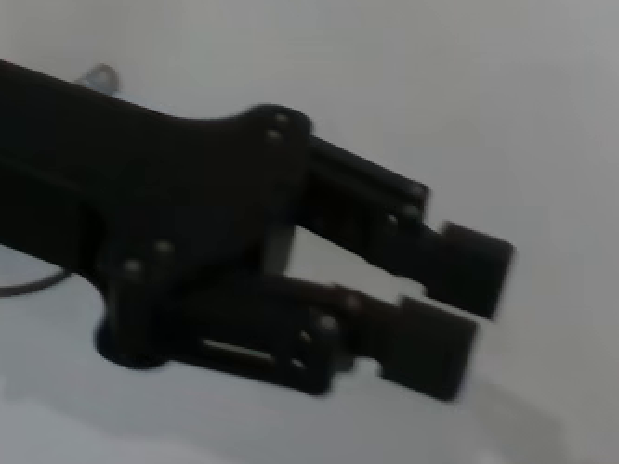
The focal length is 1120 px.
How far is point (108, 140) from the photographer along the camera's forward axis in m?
0.270

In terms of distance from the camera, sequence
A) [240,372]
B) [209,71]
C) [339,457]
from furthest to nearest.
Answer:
[209,71] > [339,457] > [240,372]

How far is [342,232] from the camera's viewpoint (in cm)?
27.7

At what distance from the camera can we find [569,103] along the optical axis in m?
0.486

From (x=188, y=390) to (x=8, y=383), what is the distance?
6.6 cm

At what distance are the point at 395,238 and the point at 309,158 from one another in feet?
0.096

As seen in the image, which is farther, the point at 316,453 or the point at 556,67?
the point at 556,67

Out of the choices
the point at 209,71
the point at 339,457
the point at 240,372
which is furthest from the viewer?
the point at 209,71

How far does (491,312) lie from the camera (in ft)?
0.855

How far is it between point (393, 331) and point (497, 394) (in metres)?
0.183

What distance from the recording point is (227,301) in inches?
9.19

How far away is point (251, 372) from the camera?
0.234 meters

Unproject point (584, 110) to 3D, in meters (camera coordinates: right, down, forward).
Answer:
(0.117, -0.052, 0.484)

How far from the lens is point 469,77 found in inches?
19.51

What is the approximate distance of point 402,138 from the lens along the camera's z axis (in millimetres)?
475

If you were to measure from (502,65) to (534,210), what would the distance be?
80 mm

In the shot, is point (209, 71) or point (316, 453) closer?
point (316, 453)

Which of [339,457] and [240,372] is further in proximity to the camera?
[339,457]

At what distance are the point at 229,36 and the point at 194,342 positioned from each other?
0.298 meters

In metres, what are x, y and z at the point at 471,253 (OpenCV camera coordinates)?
(0.037, 0.005, 0.257)

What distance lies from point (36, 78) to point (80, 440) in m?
0.153

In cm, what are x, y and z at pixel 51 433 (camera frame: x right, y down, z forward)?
(-9.1, 7.1, 39.4)

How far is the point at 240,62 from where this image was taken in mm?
501
